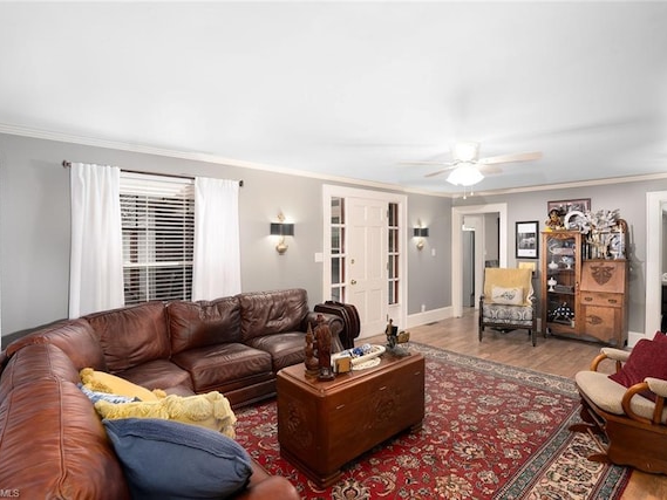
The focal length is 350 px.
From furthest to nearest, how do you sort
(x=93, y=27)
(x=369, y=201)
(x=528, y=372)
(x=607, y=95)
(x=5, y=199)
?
(x=369, y=201), (x=528, y=372), (x=5, y=199), (x=607, y=95), (x=93, y=27)

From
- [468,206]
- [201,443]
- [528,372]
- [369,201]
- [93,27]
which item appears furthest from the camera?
[468,206]

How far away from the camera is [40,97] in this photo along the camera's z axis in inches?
94.3

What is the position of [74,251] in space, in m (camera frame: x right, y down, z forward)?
(-2.28, 0.01, 3.14)

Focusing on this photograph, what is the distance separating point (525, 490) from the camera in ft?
6.57

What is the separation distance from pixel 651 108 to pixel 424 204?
380 cm

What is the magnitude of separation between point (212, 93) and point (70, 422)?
77.5 inches

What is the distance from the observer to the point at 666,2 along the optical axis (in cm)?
138

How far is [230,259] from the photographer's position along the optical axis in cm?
401

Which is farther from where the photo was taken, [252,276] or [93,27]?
[252,276]

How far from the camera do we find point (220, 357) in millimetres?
3042

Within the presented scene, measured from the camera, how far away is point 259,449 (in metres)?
2.47

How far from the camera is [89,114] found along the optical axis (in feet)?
8.78

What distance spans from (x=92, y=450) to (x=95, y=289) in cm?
260

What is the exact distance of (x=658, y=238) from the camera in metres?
4.55

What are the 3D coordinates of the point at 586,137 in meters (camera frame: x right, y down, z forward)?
(2.32, -1.03, 3.10)

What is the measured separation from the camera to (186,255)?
3.84 m

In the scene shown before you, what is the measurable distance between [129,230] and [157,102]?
1552 millimetres

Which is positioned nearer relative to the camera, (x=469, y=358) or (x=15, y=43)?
(x=15, y=43)

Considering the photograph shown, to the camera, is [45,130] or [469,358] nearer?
[45,130]

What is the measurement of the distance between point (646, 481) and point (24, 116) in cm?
497

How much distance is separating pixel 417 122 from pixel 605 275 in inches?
157

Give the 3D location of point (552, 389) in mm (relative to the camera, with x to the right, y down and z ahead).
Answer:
(2158, 1371, 3337)
